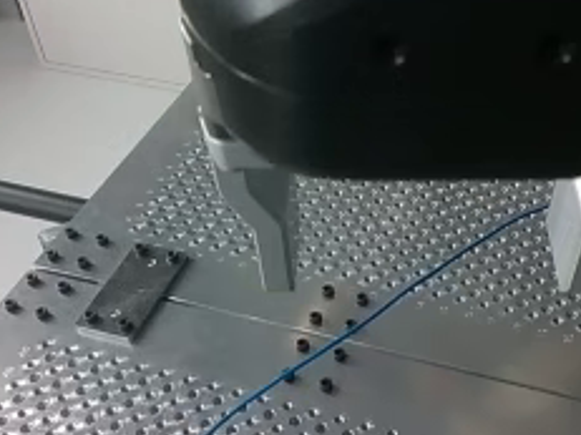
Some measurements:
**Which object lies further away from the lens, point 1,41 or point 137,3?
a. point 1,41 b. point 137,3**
a

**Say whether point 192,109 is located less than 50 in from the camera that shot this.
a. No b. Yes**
b

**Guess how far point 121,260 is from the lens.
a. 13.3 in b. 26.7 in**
b

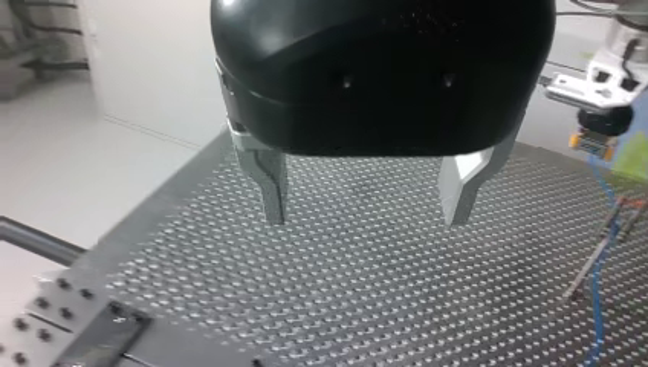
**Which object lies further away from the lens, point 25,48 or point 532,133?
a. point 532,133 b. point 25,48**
b

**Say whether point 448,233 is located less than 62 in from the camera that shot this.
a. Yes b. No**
a

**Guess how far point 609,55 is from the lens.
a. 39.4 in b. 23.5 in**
b

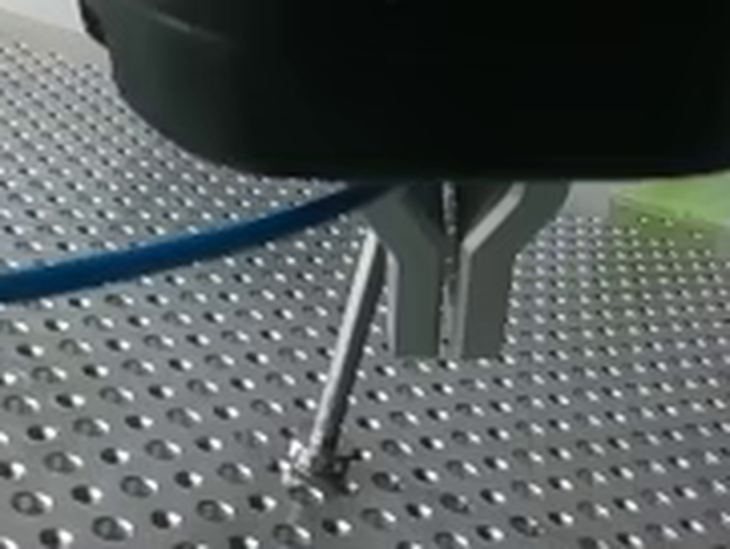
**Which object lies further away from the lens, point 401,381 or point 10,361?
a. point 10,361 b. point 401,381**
b

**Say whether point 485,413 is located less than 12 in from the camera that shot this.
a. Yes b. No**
b

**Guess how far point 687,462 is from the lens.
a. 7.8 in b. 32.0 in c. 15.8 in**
c

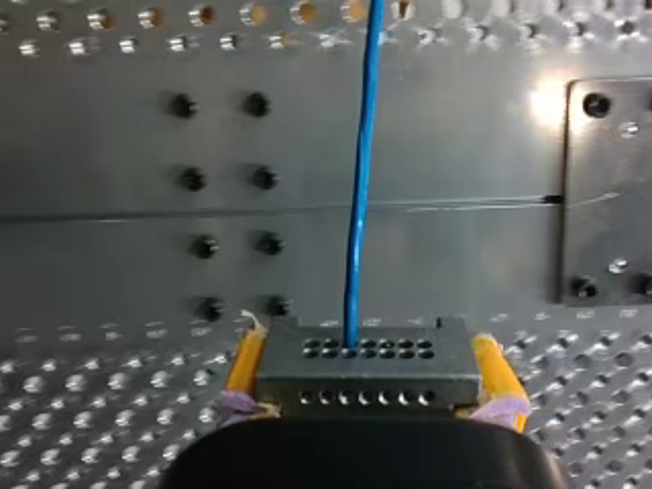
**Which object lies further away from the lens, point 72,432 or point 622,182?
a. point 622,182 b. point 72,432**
b

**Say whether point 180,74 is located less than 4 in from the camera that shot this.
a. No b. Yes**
a

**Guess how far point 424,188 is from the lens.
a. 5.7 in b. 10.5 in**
b

